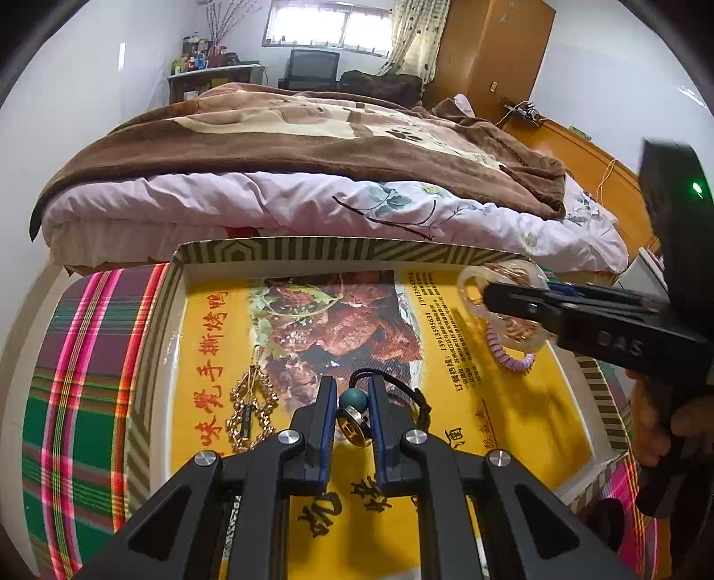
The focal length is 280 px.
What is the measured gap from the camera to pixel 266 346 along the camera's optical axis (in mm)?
165

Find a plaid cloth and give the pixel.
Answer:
(80, 402)

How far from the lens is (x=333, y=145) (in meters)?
0.556

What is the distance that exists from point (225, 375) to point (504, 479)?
149 millimetres

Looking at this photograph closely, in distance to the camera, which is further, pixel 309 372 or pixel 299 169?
pixel 299 169

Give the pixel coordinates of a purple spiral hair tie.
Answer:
(508, 360)

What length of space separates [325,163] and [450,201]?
255mm

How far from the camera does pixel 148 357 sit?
0.378ft

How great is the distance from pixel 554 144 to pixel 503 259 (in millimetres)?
1721

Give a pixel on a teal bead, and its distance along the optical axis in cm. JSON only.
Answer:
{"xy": [353, 399], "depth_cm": 11.6}

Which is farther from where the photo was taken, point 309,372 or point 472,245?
point 472,245

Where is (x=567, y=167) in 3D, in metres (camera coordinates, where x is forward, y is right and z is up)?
(1.069, 1.249, 0.847)

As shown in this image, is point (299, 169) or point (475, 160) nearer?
point (299, 169)

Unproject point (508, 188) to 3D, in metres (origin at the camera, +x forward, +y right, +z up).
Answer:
(0.707, 0.489, 0.395)

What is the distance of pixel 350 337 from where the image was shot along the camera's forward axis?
0.180 m

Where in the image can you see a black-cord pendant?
[353,428]

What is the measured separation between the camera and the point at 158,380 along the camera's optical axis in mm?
123

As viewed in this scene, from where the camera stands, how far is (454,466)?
60mm

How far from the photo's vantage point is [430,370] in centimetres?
17.5

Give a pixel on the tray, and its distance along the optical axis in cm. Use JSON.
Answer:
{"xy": [313, 254], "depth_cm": 20.2}

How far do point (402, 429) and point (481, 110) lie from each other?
2167 mm

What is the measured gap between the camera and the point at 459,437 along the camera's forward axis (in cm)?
14.7

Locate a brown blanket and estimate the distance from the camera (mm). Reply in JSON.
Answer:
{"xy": [290, 130], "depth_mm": 612}
